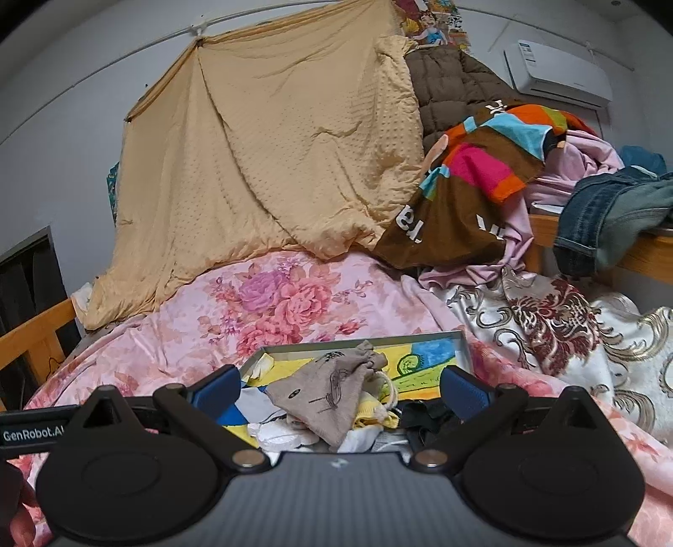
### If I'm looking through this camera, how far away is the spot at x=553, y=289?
Approximately 38.5 centimetres

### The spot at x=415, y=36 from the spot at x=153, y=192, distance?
Approximately 136.6 centimetres

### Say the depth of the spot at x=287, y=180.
Approximately 97.6 centimetres

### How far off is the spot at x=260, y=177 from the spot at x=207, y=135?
Approximately 31.0 centimetres

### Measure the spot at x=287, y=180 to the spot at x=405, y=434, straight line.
Approximately 89.1 centimetres

